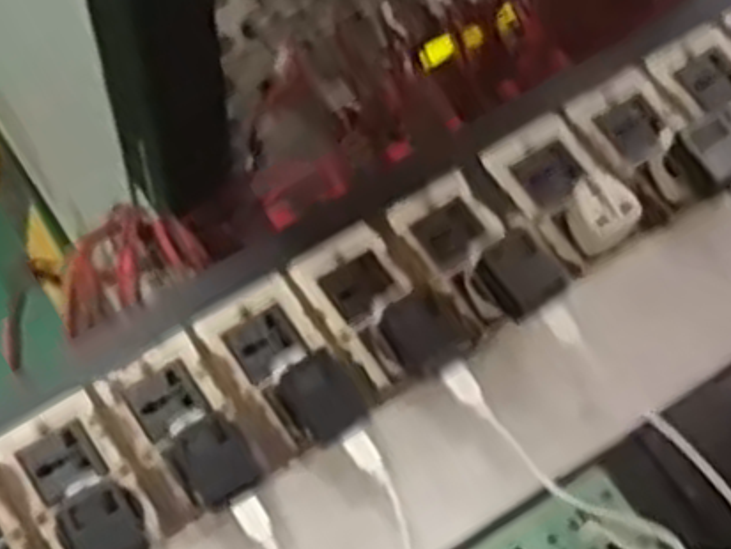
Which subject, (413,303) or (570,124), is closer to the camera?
(413,303)

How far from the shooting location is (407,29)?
89.2 centimetres

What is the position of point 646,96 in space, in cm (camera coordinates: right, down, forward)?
(18.7, -11.8, 83.1)

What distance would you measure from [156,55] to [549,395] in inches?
12.35

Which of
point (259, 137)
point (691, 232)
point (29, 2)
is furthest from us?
point (29, 2)

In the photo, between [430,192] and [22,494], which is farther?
[430,192]

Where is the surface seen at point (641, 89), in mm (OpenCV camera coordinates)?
(184, -123, 834)

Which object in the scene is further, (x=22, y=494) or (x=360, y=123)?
(x=360, y=123)

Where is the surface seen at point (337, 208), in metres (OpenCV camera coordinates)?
(-0.020, -0.046, 0.874)

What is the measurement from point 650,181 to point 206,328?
303 millimetres

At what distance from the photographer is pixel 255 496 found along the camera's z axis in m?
0.67

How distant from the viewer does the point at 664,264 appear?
790 millimetres

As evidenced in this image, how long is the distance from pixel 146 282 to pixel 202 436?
16.4 cm

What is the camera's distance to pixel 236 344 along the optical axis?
0.75 meters

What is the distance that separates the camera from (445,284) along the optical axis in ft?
2.53

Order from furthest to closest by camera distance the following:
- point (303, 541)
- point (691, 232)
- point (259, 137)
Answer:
point (259, 137) → point (691, 232) → point (303, 541)

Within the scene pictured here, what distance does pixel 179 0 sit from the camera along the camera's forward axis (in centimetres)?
73.9

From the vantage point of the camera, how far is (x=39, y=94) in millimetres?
1354

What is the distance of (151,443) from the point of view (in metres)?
0.72

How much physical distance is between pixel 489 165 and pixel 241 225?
0.18 metres

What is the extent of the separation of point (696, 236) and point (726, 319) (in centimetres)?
5.6

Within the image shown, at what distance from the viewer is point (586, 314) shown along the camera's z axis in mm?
807

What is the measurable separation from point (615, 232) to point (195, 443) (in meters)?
0.29
